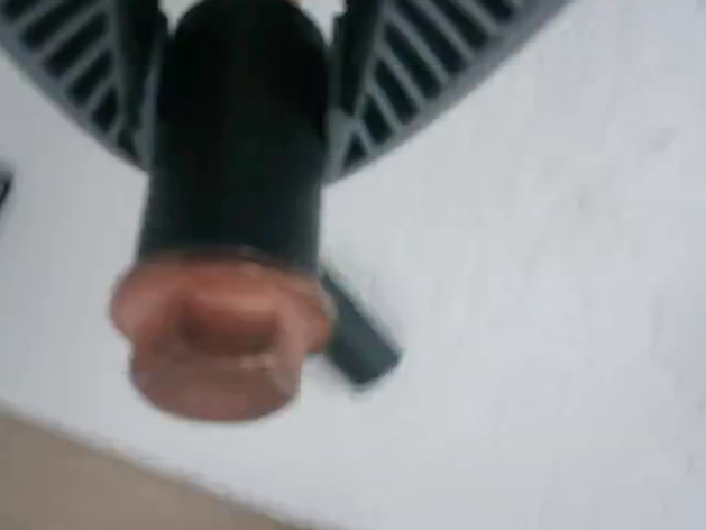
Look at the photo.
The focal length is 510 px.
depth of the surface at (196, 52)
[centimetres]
11.5 cm.
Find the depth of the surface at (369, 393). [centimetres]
26.6 cm.
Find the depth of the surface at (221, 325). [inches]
3.7 in.
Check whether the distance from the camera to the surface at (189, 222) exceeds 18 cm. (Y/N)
N.
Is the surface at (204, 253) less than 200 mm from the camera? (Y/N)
Y.
